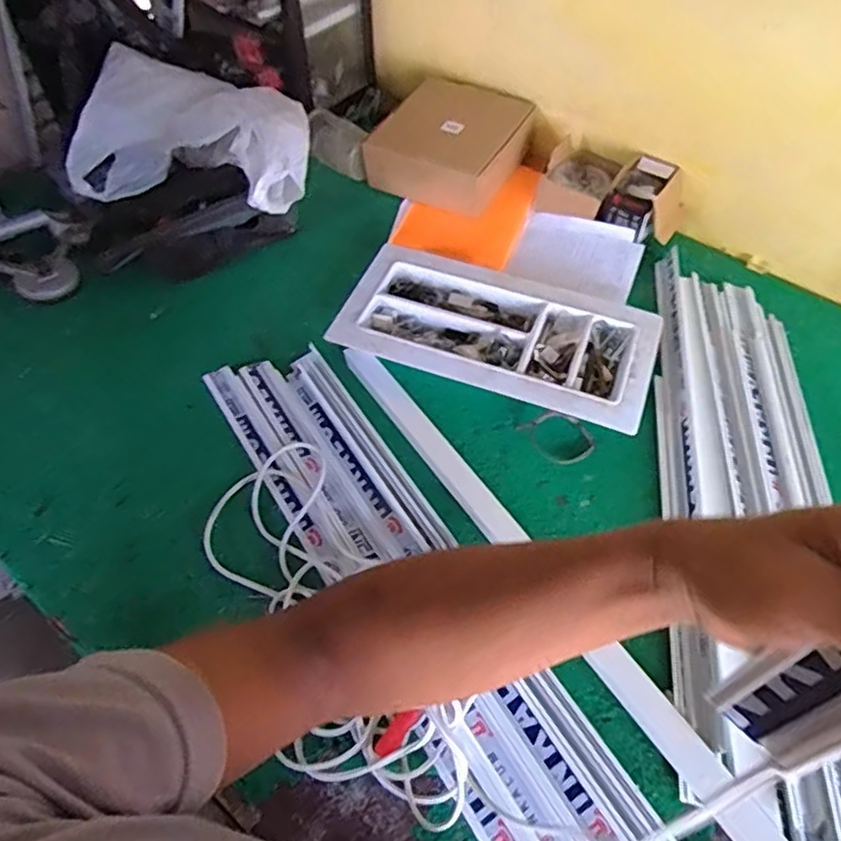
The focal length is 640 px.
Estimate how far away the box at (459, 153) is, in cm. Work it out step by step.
Opposite edges: (377, 126), (518, 167)
Actual size ≈ 29.2 cm
Size in the image = √((518 − 377)² + (167 − 126)²) = 147 px
Depth = focal length × actual size / size in the image = 640 × 29.2 / 147 = 127.1 cm
